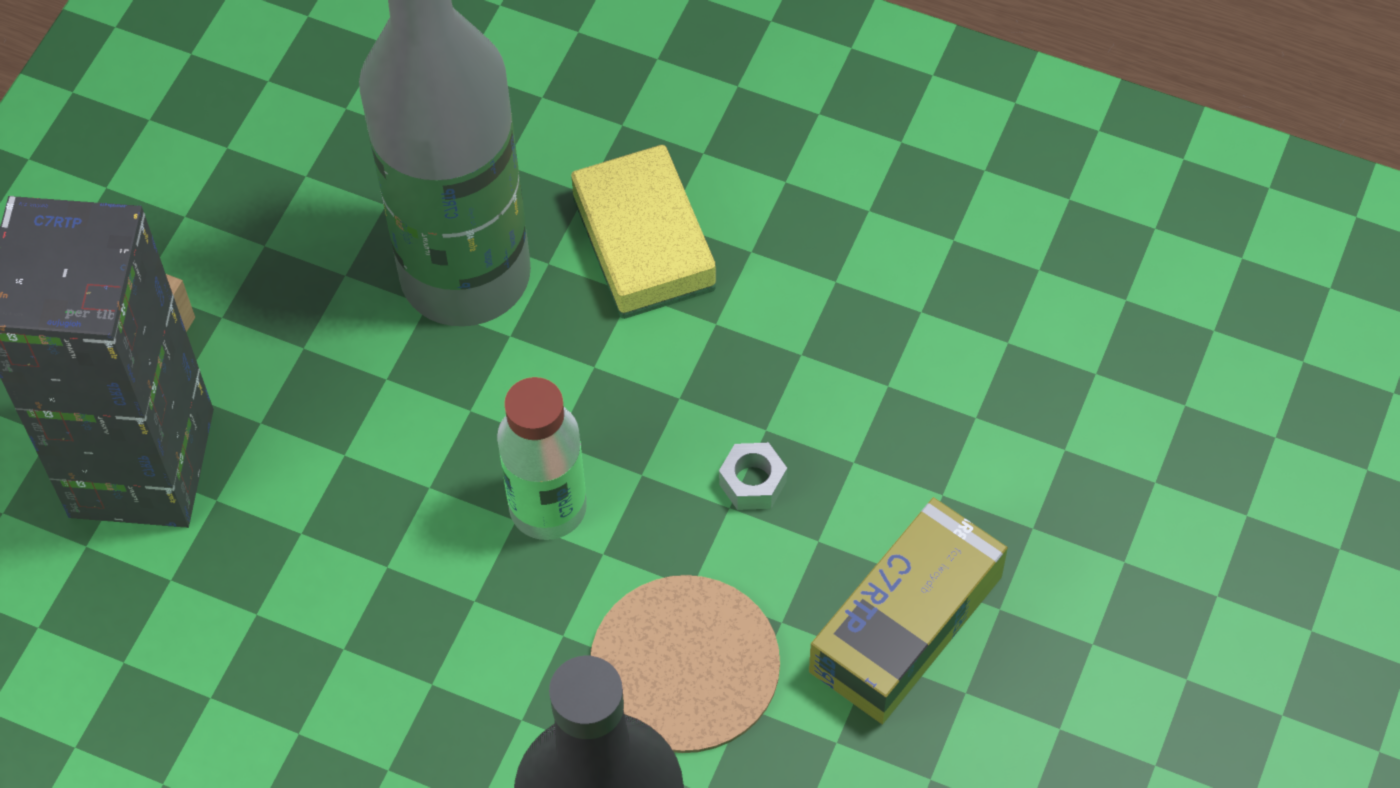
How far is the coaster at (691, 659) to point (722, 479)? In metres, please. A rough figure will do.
Roughly 0.1 meters in a straight line.
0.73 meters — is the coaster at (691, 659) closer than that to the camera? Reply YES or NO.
NO
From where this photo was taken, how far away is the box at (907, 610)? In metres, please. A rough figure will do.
I'd estimate 1.4 meters.
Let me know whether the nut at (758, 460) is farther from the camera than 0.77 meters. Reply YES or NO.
YES
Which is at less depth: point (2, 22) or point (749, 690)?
Point (749, 690).
